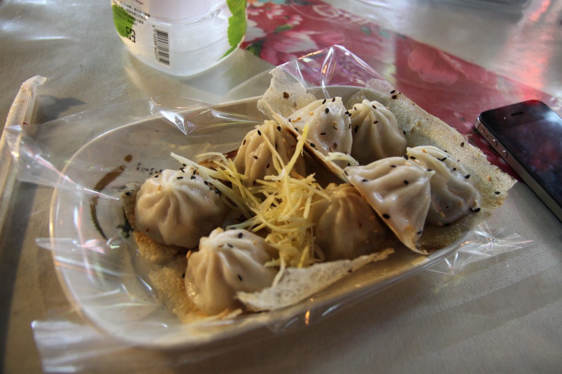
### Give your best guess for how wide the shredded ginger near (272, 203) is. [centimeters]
6.2

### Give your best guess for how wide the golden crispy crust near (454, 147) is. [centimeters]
6.5

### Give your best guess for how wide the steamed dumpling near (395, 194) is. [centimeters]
4.2

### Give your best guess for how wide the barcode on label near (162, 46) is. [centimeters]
1.1

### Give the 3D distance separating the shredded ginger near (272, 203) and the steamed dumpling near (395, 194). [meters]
0.065

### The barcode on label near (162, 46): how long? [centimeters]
2.5

